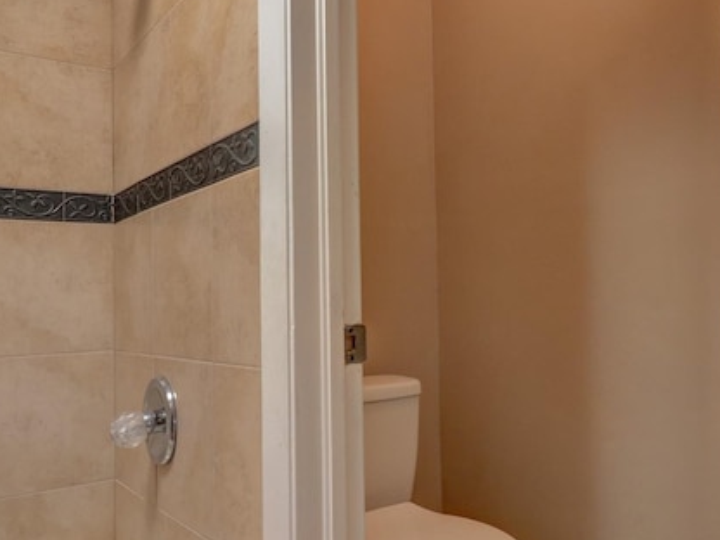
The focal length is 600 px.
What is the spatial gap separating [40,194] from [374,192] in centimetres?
102

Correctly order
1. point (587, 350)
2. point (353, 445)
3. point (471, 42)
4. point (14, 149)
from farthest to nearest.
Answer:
point (471, 42), point (587, 350), point (14, 149), point (353, 445)

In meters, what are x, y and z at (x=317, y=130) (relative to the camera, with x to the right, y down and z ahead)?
(-0.06, -0.20, 0.89)

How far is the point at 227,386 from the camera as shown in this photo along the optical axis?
103cm

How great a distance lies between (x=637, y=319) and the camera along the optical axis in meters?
1.63

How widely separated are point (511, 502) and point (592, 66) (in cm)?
136

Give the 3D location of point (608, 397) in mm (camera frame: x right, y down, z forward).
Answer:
(703, 360, 1675)

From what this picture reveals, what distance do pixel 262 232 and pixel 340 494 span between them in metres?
0.41

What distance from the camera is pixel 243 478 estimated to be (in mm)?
976

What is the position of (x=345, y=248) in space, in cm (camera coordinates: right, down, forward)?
(-2, -3, 91)

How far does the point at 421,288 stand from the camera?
7.12 feet

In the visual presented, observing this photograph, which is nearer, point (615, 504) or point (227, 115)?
point (227, 115)

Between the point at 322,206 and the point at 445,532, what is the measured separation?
1.10 metres

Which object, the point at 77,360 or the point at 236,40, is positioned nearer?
the point at 236,40

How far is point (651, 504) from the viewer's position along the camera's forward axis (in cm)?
157

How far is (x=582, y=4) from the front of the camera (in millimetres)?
1775

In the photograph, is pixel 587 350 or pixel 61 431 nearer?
pixel 61 431

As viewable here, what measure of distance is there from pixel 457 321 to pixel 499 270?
26 cm

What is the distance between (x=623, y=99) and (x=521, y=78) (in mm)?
370

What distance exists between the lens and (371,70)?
2.11 metres

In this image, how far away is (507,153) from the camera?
6.48 feet

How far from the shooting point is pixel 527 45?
1.93m

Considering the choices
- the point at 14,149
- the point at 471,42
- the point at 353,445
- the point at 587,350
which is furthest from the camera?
the point at 471,42
